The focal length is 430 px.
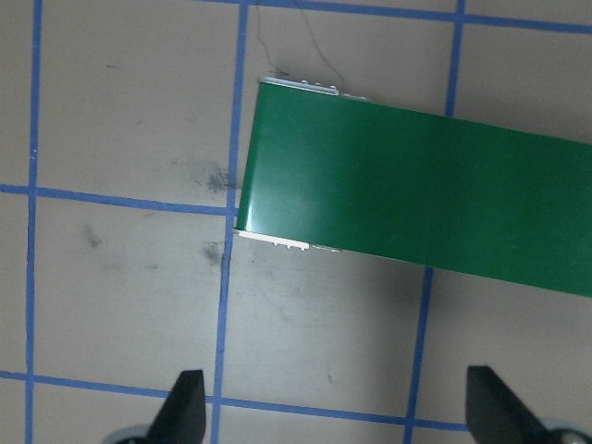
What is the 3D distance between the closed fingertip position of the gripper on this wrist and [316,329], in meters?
0.37

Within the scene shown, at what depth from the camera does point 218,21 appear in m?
0.49

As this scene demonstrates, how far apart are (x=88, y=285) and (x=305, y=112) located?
1.121ft

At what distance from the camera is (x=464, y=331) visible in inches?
20.35

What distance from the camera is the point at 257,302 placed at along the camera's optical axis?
522mm

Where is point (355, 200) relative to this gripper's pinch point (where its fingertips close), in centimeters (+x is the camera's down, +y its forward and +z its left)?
(-8.0, 27.6, -4.5)

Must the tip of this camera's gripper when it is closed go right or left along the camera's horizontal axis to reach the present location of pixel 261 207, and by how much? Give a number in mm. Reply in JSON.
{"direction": "left", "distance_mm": 52}

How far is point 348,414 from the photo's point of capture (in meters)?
0.53

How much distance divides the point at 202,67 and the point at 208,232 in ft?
0.63

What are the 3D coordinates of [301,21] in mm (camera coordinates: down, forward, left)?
(-226, 484, -1)

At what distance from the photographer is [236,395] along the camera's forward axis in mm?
536

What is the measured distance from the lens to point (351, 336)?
0.52 m

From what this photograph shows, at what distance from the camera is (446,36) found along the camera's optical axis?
0.48 m

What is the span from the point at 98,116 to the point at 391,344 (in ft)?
1.46

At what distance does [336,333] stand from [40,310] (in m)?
0.37

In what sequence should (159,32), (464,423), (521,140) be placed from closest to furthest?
(521,140), (159,32), (464,423)

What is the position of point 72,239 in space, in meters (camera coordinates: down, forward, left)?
(0.022, 0.522, 0.278)

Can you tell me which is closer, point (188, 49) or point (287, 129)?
point (287, 129)

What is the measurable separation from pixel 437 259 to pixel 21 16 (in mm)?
546

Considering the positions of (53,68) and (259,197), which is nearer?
(259,197)

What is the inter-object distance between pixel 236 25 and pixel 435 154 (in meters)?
0.27

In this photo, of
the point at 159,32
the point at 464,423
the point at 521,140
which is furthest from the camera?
the point at 464,423

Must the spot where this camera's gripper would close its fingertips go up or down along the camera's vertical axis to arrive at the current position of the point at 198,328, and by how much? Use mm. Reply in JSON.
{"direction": "down", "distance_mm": 74}

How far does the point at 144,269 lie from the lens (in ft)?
1.71

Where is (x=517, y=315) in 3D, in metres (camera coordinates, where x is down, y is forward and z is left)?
(0.114, 0.512, -0.261)

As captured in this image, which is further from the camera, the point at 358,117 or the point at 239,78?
the point at 239,78

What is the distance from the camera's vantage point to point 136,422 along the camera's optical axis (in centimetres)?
54.5
